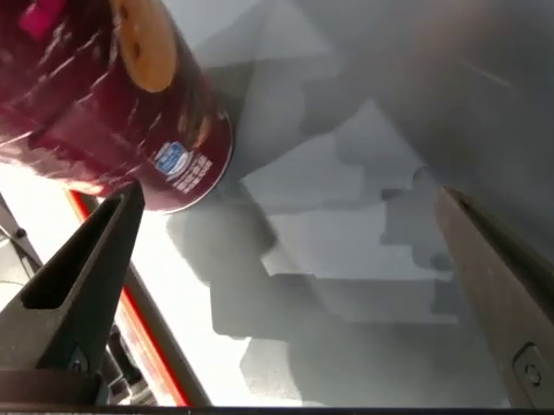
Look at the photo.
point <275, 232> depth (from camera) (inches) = 7.2
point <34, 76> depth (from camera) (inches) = 3.0
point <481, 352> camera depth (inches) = 6.5
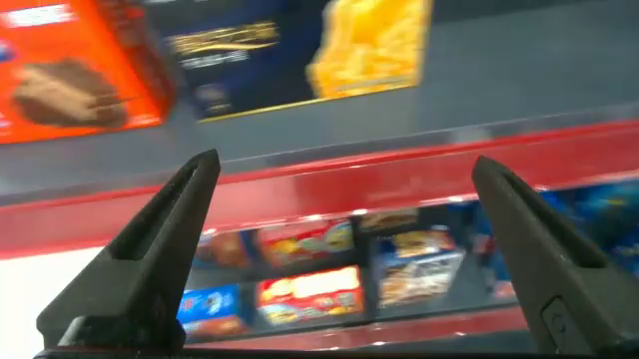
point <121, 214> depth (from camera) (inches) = 8.3
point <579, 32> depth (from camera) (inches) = 9.5
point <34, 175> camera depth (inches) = 8.5
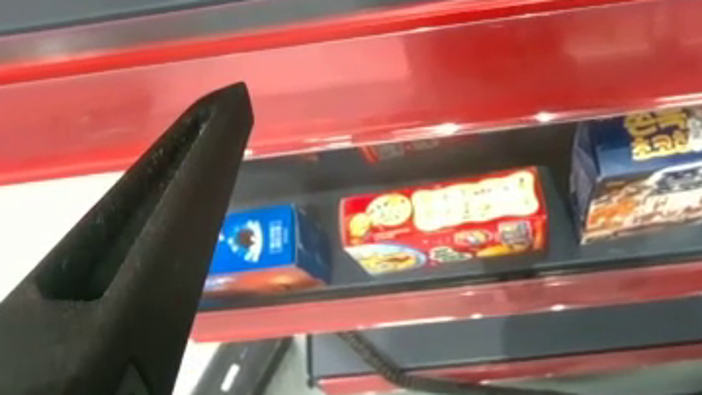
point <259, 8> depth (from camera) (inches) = 6.3
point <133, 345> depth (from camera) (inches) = 3.4
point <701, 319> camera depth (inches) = 30.6
